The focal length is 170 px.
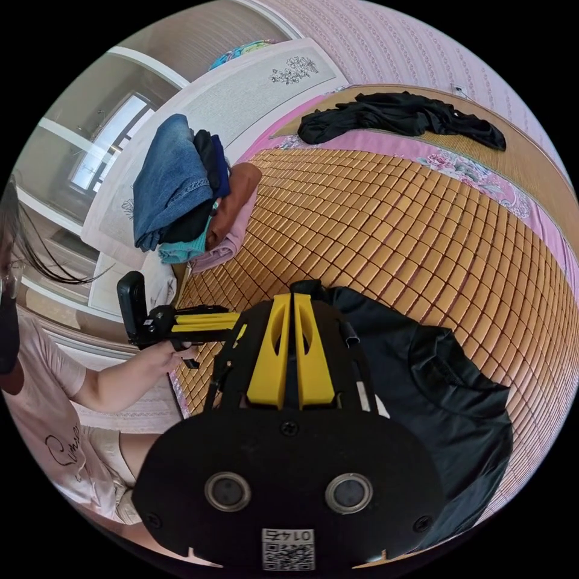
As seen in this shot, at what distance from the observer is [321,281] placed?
0.283 metres

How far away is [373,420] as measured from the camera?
0.044 metres

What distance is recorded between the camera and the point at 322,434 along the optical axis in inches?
1.65
